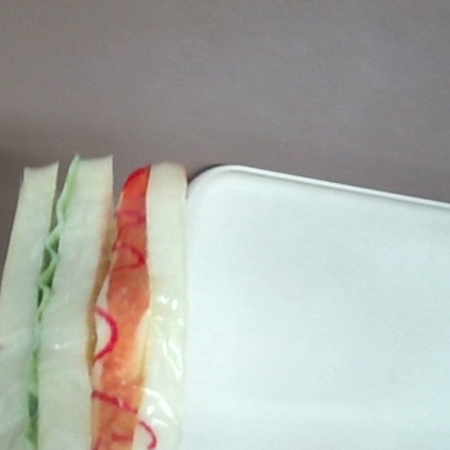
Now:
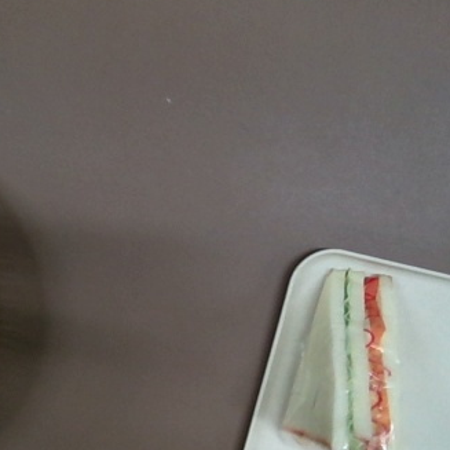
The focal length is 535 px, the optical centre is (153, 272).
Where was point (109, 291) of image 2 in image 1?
out of view
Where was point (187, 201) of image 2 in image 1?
[44, 113]
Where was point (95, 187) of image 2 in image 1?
out of view
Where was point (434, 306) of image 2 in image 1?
[344, 224]
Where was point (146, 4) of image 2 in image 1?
out of view
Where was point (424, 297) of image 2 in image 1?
[334, 215]
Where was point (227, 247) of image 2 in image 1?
hidden
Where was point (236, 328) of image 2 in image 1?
hidden
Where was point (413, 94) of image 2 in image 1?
out of view
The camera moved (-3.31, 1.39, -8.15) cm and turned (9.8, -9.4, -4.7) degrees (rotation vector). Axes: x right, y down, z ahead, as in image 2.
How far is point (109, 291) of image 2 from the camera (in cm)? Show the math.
Same point in image 1: out of view, so can't triangulate
Depth by eye ≈ 44.4 cm
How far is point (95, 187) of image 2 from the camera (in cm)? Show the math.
Same point in image 1: out of view, so can't triangulate
Depth by eye ≈ 43.3 cm
